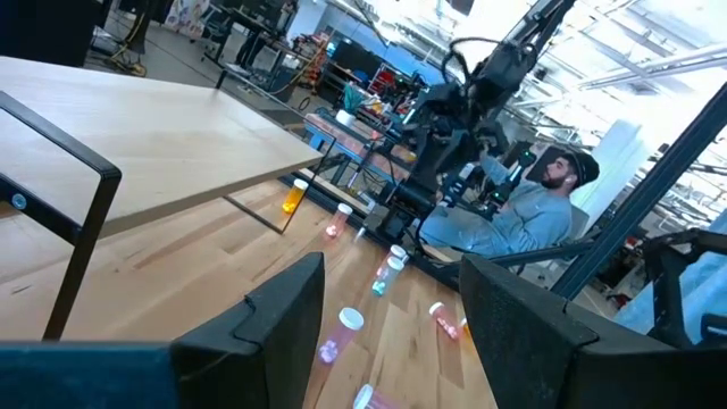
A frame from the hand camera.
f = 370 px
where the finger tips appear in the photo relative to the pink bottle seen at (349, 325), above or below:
Above.
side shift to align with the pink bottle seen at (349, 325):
Left by 1.1 inches.
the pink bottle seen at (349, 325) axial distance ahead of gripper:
8.4 inches.
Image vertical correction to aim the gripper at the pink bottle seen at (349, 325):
Down.
